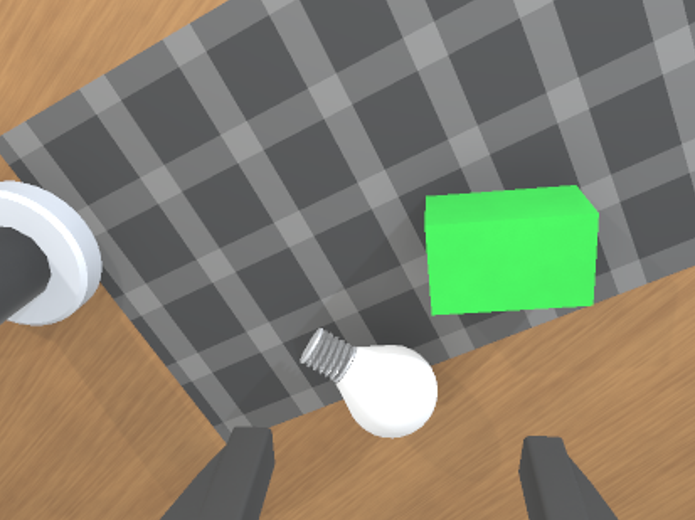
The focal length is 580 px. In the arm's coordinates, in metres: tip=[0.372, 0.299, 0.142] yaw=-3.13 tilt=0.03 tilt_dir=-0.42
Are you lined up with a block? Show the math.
Block: at (510, 249)
Where the gripper would land: (417, 195)
Error right in the image: about 0.050 m
Error up in the image: about -0.012 m
Image right, in the arm's axes = (cos(yaw), sin(yaw)) = (cos(-3.13), sin(-3.13)) = (-1.000, -0.012)
Image up, in the arm's axes = (-sin(yaw), cos(yaw)) = (0.012, -1.000)
Move = error right * image right + error up * image up = 0.050 * (-1.000, -0.012) + (-0.012) * (0.012, -1.000) = (-0.050, 0.011) m
New position = tip + move = (0.372, 0.299) + (-0.050, 0.011) = (0.322, 0.310) m
Length of the move = sqrt((-0.050)^2 + 0.011^2) = 0.051 m
Lined up (within 0.02 m)? 0.051 >= 0.02, so no
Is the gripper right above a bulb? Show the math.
Bulb: at (377, 382)
Where the gripper would land: (417, 195)
Error right in the image: about -0.018 m
Error up in the image: about -0.100 m
Image right, in the arm's axes = (cos(yaw), sin(yaw)) = (cos(-3.13), sin(-3.13)) = (-1.000, -0.012)
Image up, in the arm's axes = (-sin(yaw), cos(yaw)) = (0.012, -1.000)
Move = error right * image right + error up * image up = -0.018 * (-1.000, -0.012) + (-0.100) * (0.012, -1.000) = (0.017, 0.100) m
New position = tip + move = (0.372, 0.299) + (0.017, 0.100) = (0.389, 0.399) m
Length of the move = sqrt(0.017^2 + 0.100^2) = 0.101 m
Lined up (within 0.02 m)? 0.101 >= 0.02, so no
